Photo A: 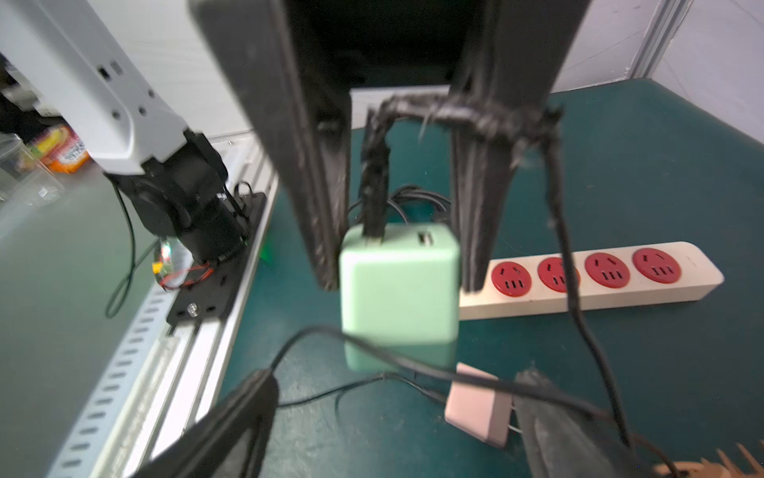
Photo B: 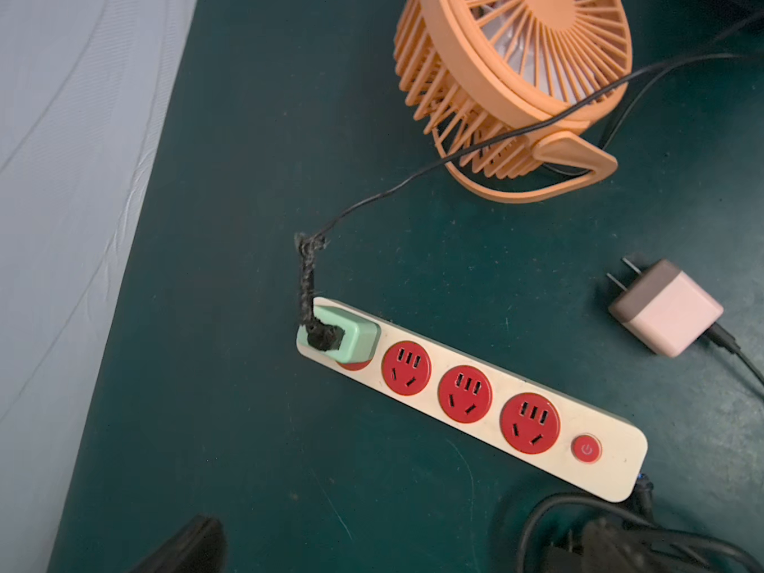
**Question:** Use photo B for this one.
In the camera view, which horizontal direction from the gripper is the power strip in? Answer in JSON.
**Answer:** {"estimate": "right"}

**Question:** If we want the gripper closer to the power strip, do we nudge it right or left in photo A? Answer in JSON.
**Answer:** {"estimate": "right"}

